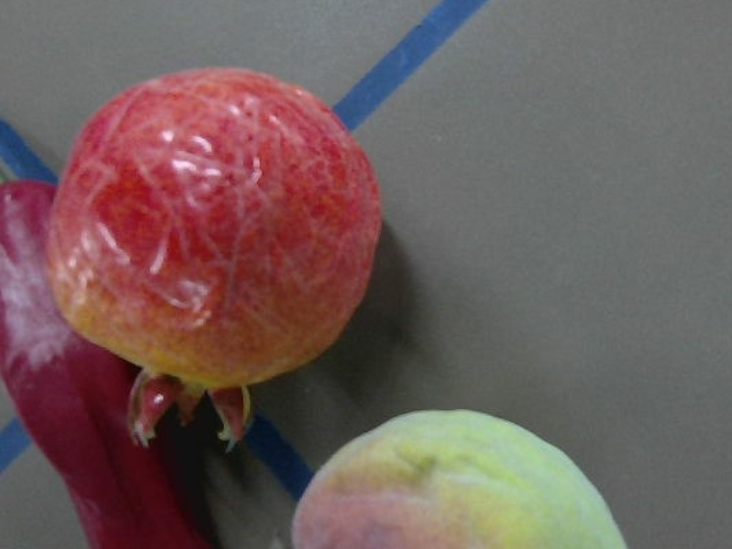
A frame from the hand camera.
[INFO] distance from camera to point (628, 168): 0.178 metres.
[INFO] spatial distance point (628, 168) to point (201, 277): 0.123 metres.
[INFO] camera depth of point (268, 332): 0.136 metres.
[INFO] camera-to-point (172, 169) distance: 0.125 metres.
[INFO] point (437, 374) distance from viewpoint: 0.185 metres.
